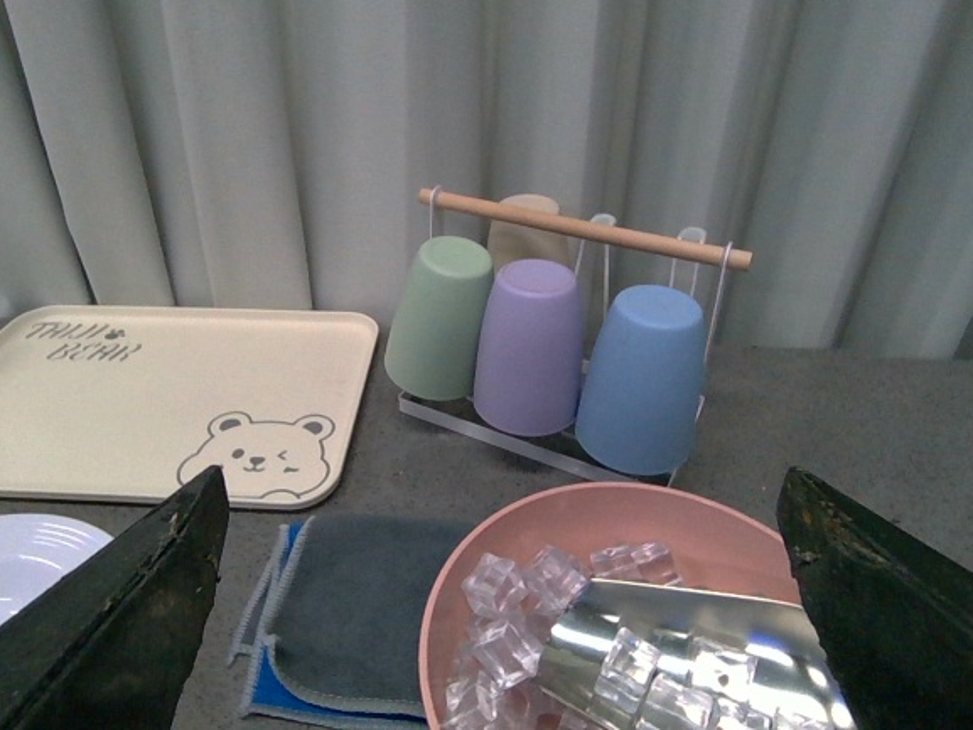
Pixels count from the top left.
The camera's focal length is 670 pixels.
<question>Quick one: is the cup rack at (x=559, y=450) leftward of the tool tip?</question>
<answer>No.</answer>
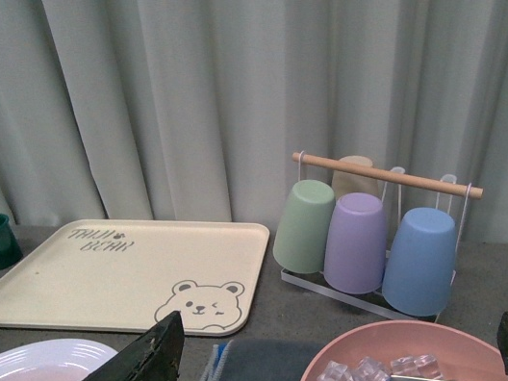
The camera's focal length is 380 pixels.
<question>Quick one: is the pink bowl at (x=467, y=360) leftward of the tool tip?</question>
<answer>No.</answer>
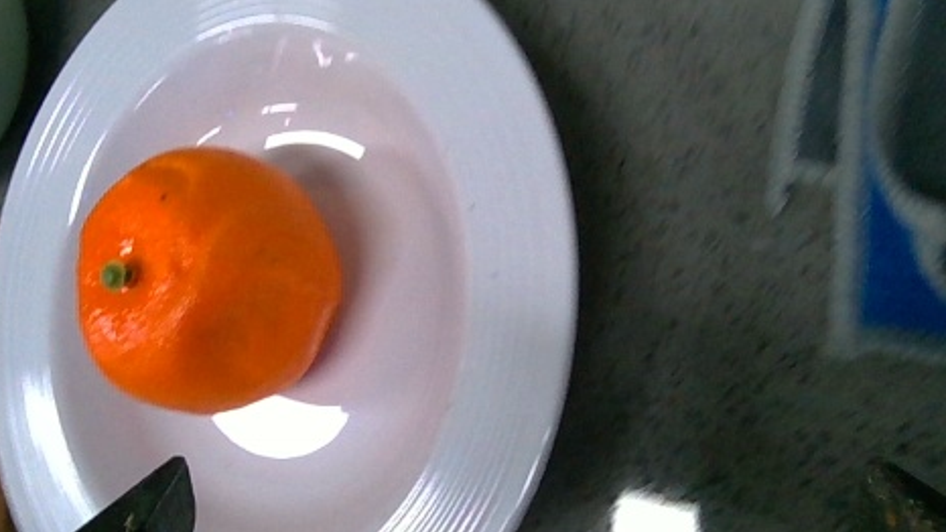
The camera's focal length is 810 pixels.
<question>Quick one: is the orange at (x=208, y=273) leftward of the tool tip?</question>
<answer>Yes.</answer>
